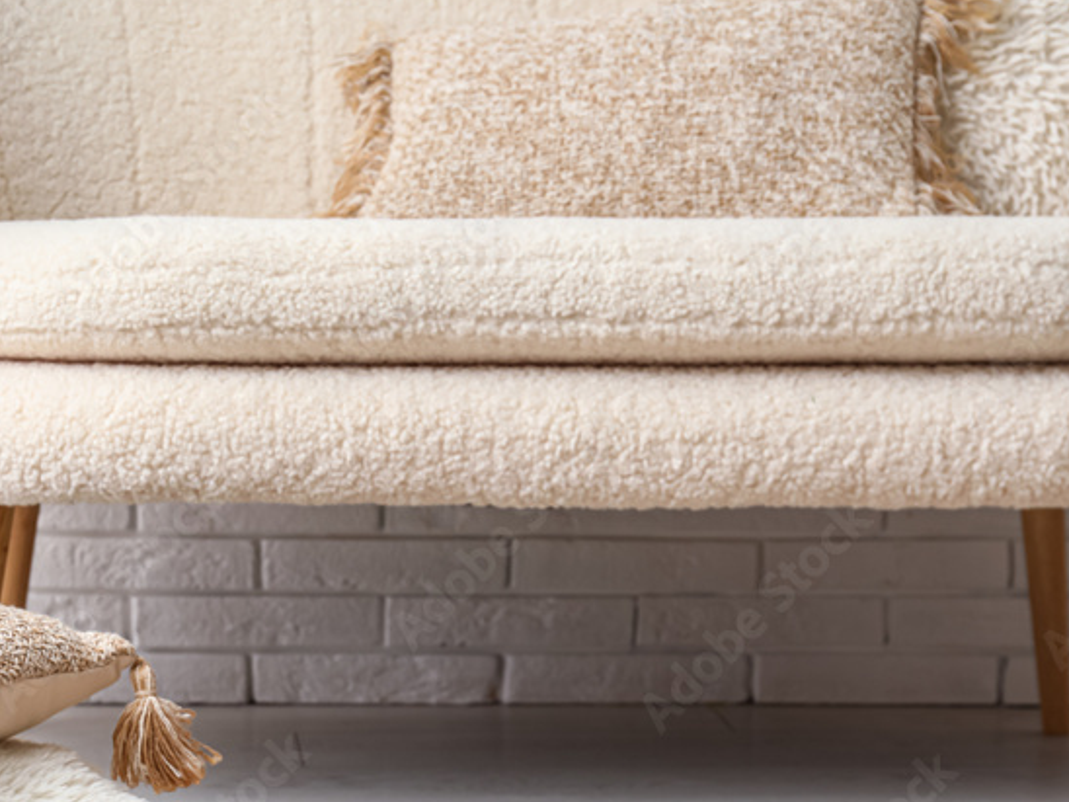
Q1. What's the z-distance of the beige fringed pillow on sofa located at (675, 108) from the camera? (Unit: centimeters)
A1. 245.1 centimeters

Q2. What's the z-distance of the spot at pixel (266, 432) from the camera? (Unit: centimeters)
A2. 215.8 centimeters

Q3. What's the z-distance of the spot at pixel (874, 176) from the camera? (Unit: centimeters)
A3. 244.2 centimeters

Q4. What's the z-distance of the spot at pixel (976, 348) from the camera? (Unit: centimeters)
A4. 214.4 centimeters

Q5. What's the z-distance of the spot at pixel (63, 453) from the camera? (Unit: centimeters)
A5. 217.3 centimeters

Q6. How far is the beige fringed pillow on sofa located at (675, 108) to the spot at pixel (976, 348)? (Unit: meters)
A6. 0.430 meters

